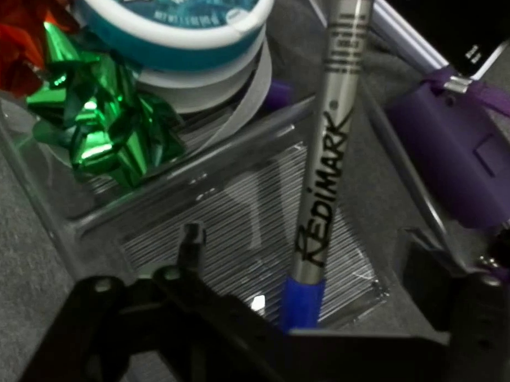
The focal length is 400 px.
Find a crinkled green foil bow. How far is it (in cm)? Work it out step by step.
Location: (113, 121)
Opposite edges: (64, 147), (130, 69)
Span in the image = sqrt((130 - 64)**2 + (147 - 69)**2) = 102 px
True span ~ 4.0 cm
Depth = focal length * true span / span in the image = 400 * 4.0 / 102 = 15.7 cm
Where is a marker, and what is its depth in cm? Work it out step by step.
Location: (316, 209)
Opposite edges: (306, 161), (342, 167)
Span in the image = sqrt((342 - 306)**2 + (167 - 161)**2) = 36 px
True span ~ 1.4 cm
Depth = focal length * true span / span in the image = 400 * 1.4 / 36 = 15.6 cm
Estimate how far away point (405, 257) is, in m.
0.156
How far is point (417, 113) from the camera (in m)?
0.193
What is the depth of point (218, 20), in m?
0.148
